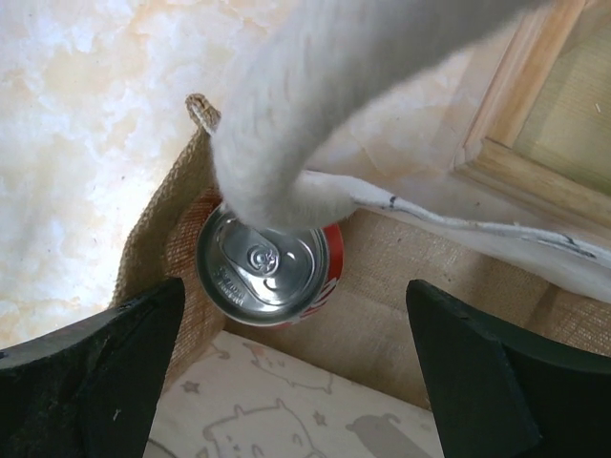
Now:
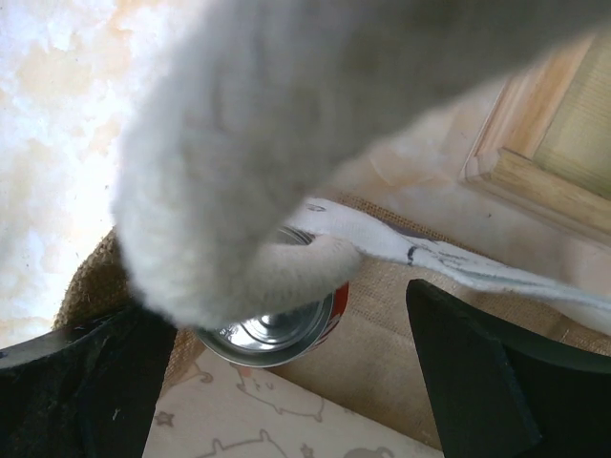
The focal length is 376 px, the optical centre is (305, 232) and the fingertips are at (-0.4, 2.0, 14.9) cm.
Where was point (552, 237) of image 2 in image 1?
[536, 222]
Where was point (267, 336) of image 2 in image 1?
[271, 298]
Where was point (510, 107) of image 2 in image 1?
[493, 101]
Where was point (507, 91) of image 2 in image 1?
[492, 87]
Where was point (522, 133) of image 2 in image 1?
[503, 124]
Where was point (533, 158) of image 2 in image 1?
[513, 147]
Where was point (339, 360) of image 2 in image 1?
[344, 337]
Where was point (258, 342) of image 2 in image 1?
[263, 303]
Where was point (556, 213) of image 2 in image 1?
[536, 198]
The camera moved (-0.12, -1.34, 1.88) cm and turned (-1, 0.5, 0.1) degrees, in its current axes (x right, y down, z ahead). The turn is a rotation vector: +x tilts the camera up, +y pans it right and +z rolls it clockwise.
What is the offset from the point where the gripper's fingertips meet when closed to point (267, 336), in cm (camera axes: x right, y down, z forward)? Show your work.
In image 1: (271, 298)
Lens distortion: small
With the camera's turn undone = (271, 298) rotated by (1, -0.5, -0.1) degrees = (268, 291)
Parallax in y = 291 - 336 = -45 px
Pixels from centre = 291 - 232 = 59 px
Depth = (focal length · move down - pixels from centre · move ahead) / parallax = (376 · (-1.34) - 59 · 1.88) / (-45) = (-503.84 - 110.92) / (-45) = -614.76 / (-45) = 13.7 cm
Right of the camera = (x - centre x) · depth / focal length = (267 - 305) · 13.7 / 376 = -1.4 cm
Down from the camera = (y - centre y) · depth / focal length = (336 - 232) · 13.7 / 376 = 3.8 cm
From the fingertips = (right, down, depth) - fingertips = (-1.4, 3.8, 13.7) - (-0.4, 2.0, 14.9) = (-1.0, 1.8, -1.2) cm
If I closed now, would that point be between the fingertips? yes
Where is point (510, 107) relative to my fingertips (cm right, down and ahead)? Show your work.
In image 1: (493, 101)
Lens distortion: small
With the camera's turn undone = (493, 101) rotated by (1, -0.5, -0.1) degrees = (490, 94)
Parallax in x = 490 - 510 = -20 px
Pixels from centre = 490 - 305 = 185 px
Depth = (focal length · move right - pixels from centre · move ahead) / parallax = (376 · (-0.12) - 185 · 1.88) / (-20) = (-45.12 - 347.8) / (-20) = -392.92 / (-20) = 19.6 cm
Right of the camera = (x - centre x) · depth / focal length = (510 - 305) · 19.6 / 376 = 10.7 cm
Down from the camera = (y - centre y) · depth / focal length = (107 - 232) · 19.6 / 376 = -6.5 cm
From the fingertips = (right, down, depth) - fingertips = (10.7, -6.5, 19.6) - (-0.4, 2.0, 14.9) = (11.1, -8.5, 4.7) cm
If I closed now, would that point be between the fingertips? no
